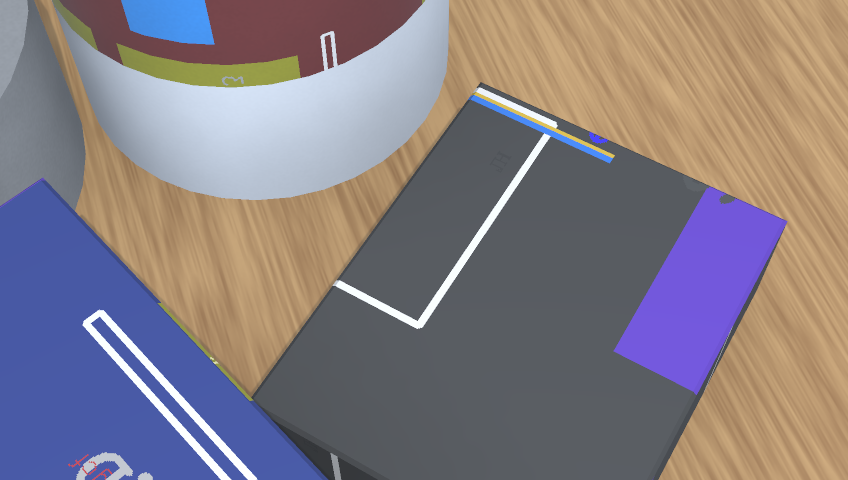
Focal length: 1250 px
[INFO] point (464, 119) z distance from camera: 255mm.
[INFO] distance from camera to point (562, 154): 250mm.
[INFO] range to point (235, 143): 262mm.
